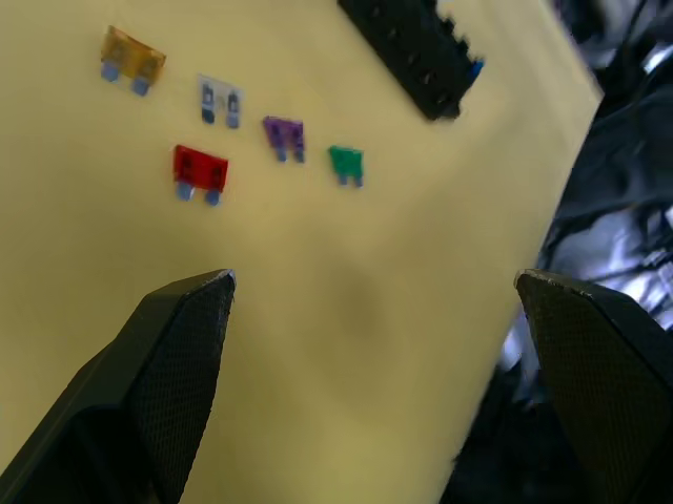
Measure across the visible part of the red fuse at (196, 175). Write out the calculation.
Real size ≈ 1.8 cm
Edge pixels: (173, 171), (225, 180)
Apparent size = √((225 − 173)² + (180 − 171)²) = 53 px
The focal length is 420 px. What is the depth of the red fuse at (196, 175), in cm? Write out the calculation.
Depth = focal length × real size / apparent size = 420 × 1.8 / 53 = 14.3 cm
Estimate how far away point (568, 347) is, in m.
0.080
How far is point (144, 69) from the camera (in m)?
0.146
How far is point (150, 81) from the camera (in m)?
0.148
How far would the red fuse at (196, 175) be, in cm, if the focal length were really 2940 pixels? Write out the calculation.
Depth = focal length × real size / apparent size = 2940 × 1.8 / 53 = 99.8 cm
